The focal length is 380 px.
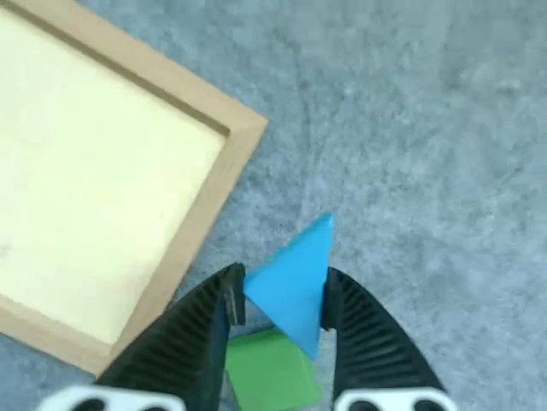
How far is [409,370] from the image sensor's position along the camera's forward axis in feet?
0.28

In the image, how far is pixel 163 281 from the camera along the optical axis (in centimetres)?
14.9

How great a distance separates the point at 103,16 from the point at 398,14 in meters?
0.10

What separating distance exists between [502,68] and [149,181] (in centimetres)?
13.6

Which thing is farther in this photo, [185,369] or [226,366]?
[226,366]

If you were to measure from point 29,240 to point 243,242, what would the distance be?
0.08m

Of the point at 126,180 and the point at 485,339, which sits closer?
the point at 126,180

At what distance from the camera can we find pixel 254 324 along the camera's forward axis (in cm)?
16.1

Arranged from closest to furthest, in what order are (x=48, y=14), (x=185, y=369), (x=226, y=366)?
(x=185, y=369) < (x=48, y=14) < (x=226, y=366)

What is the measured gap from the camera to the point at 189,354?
3.48 inches

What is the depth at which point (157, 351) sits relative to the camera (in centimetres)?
8.8

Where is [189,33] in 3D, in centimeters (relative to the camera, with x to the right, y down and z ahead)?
(-3.5, -6.2, 14.0)

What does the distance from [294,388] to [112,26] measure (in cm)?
15.1

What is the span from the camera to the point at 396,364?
0.09 metres

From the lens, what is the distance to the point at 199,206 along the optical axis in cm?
14.3

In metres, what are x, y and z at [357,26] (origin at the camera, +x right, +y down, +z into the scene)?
(0.025, -0.062, 0.135)

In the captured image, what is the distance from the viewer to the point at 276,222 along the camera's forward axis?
0.495 feet

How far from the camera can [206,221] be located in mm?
145

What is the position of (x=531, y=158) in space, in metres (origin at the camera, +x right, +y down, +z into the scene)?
(0.095, -0.018, 0.150)

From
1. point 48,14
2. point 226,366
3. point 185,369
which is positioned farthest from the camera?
point 226,366

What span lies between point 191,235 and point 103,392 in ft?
0.25

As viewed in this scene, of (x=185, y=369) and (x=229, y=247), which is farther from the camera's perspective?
(x=229, y=247)
